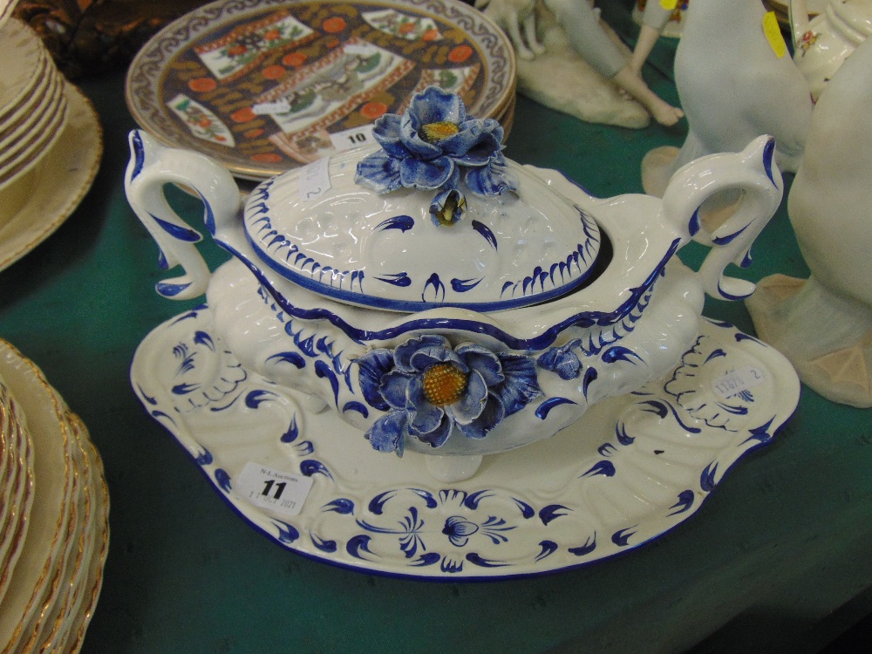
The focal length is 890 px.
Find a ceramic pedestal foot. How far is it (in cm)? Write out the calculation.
Pixel: (452, 467)
Opposite edges: (426, 467), (480, 464)
Size in the image = √((480 − 426)² + (467 − 464)²) = 54 px
Actual size ≈ 3.2 cm
Depth = focal length × actual size / size in the image = 890 × 3.2 / 54 = 52.7 cm
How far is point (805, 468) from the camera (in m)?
0.584
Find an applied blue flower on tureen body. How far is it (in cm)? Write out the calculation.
Pixel: (441, 390)
Opposite edges: (364, 397), (537, 381)
Size in the image = √((537 − 364)² + (397 − 381)²) = 174 px
Actual size ≈ 8.7 cm
Depth = focal length × actual size / size in the image = 890 × 8.7 / 174 = 44.5 cm
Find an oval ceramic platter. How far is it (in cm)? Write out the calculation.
Pixel: (507, 489)
Opposite edges: (152, 416), (769, 442)
Size in the image = √((769 − 152)² + (442 − 416)²) = 618 px
Actual size ≈ 37.9 cm
Depth = focal length × actual size / size in the image = 890 × 37.9 / 618 = 54.6 cm
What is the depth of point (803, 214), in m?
0.560
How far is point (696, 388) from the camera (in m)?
0.586
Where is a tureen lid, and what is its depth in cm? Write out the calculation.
Pixel: (424, 221)
Opposite edges: (246, 210), (599, 234)
Size in the image = √((599 − 246)² + (234 − 210)²) = 354 px
Actual size ≈ 18.2 cm
Depth = focal length × actual size / size in the image = 890 × 18.2 / 354 = 45.8 cm
